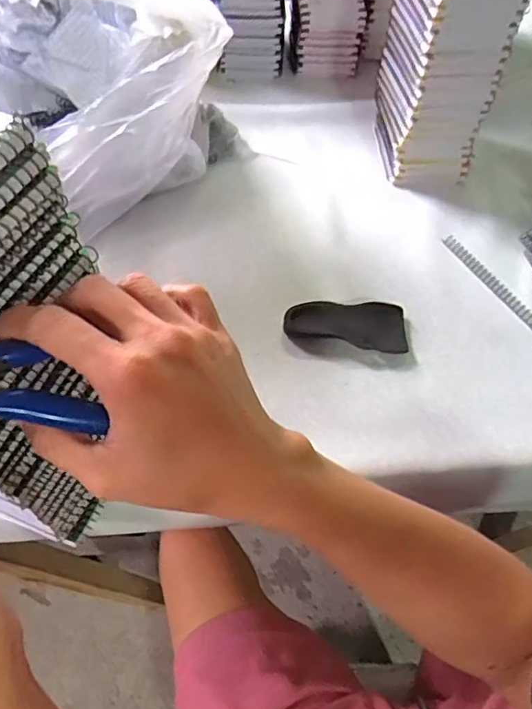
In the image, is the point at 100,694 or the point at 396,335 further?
the point at 100,694

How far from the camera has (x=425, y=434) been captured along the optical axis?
0.460 metres

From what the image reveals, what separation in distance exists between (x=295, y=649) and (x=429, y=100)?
0.592 m

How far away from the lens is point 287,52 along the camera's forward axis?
0.806m

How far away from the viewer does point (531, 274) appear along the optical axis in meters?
0.575

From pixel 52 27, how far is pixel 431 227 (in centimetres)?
45.1

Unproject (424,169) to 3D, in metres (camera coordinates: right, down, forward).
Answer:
(0.191, -0.223, 0.663)

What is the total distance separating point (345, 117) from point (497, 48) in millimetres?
224

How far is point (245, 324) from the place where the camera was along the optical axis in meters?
0.533

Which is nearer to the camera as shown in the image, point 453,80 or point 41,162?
point 41,162

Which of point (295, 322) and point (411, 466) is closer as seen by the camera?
point (411, 466)

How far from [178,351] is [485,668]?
23.5 centimetres

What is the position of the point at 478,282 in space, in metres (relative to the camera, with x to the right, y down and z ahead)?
(0.225, -0.076, 0.575)

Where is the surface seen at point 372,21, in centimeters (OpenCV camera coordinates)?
(15.0, -46.7, 78.3)

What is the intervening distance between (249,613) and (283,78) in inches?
29.11

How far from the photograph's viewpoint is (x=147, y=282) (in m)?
0.244

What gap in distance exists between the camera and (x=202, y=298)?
25.7cm

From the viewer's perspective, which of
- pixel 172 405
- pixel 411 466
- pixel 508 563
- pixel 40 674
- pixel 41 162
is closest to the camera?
pixel 172 405

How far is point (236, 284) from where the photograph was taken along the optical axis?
56.5 centimetres

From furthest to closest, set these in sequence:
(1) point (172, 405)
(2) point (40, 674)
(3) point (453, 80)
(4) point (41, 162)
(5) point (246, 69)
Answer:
(2) point (40, 674), (5) point (246, 69), (3) point (453, 80), (4) point (41, 162), (1) point (172, 405)

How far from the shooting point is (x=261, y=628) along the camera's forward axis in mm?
493

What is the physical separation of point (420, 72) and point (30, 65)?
0.399 metres

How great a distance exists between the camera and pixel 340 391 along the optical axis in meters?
0.487
